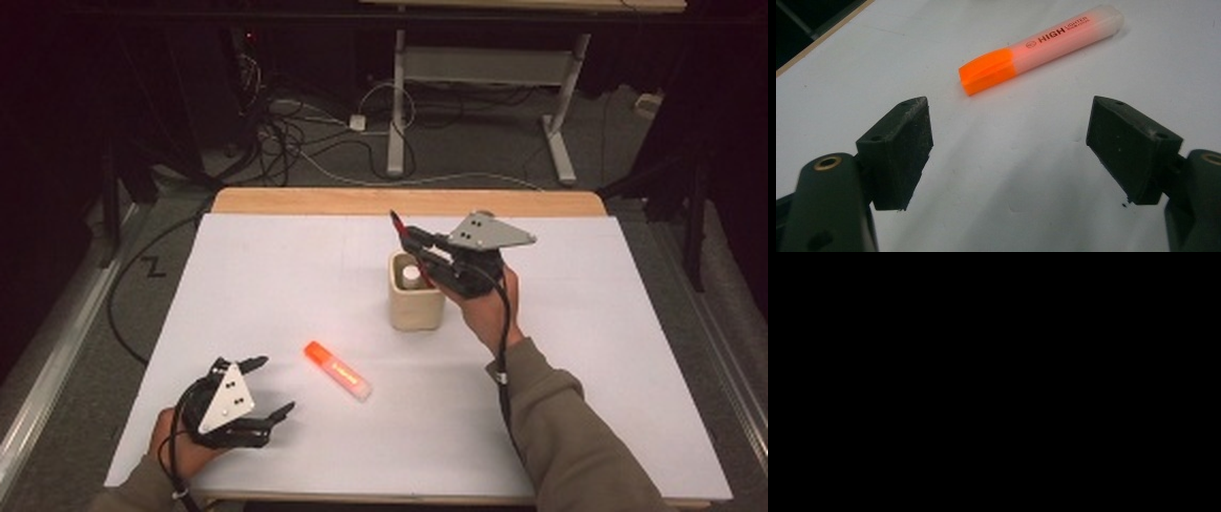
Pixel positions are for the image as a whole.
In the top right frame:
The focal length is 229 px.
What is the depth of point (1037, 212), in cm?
11.2
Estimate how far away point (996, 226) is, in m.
0.114
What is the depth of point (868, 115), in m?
0.197
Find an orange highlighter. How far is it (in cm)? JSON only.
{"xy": [1040, 47], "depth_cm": 15.9}
